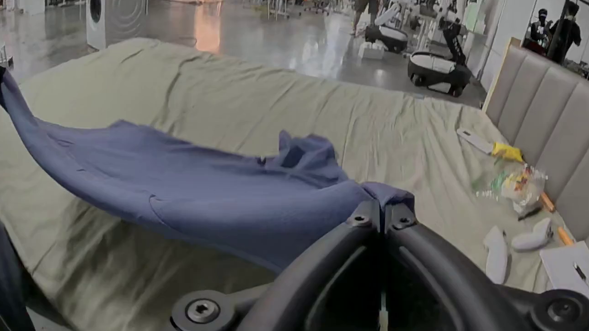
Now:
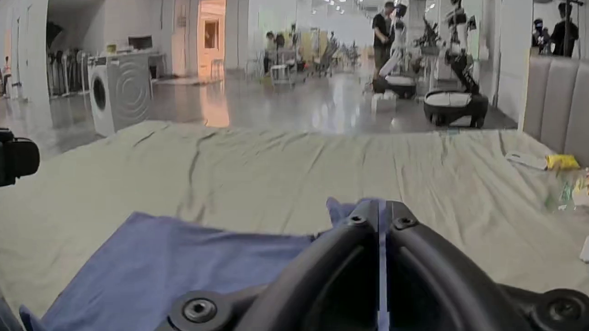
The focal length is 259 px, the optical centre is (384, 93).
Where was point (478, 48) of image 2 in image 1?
[475, 21]
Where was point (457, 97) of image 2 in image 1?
[441, 63]
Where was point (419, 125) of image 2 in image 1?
[398, 81]
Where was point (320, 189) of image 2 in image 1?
[278, 122]
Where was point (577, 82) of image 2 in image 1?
[542, 83]
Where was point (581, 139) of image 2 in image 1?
[532, 136]
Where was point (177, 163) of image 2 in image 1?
[159, 81]
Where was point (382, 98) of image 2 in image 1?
[371, 48]
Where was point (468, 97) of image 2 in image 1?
[451, 65]
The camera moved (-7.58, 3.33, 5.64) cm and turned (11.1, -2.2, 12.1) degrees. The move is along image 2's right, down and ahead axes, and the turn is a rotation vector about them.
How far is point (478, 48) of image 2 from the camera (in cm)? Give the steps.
Same point in image 1: (475, 21)
Lens distortion: too large to triangulate
Depth by eye ≈ 356.8 cm
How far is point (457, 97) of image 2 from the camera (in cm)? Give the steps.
Same point in image 1: (441, 63)
Lens distortion: small
Without the rotation = (441, 63) rotated by (-11.1, 2.2, -12.1) degrees = (449, 101)
Parallax in x = 449 - 457 = -8 px, too small to triangulate
Depth by eye ≈ 272.9 cm
